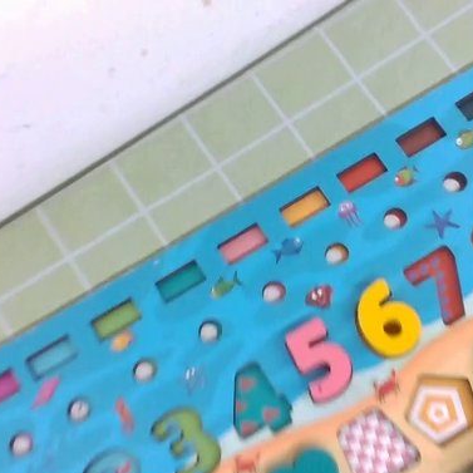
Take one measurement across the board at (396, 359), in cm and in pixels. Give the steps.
Physical span ≈ 18.2 cm
Opposite edges: (288, 176), (460, 467)
Span in pixels = √((460 - 288)² + (467 - 176)²) = 338 px
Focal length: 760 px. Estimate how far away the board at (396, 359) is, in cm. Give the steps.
Depth = focal length × physical span / span in pixels = 760 × 18.2 / 338 = 40.9 cm
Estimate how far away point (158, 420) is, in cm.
38.6
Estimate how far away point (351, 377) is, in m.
0.39
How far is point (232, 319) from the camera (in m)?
0.40
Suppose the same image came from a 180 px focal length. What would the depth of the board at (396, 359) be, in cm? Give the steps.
Depth = focal length × physical span / span in pixels = 180 × 18.2 / 338 = 9.7 cm
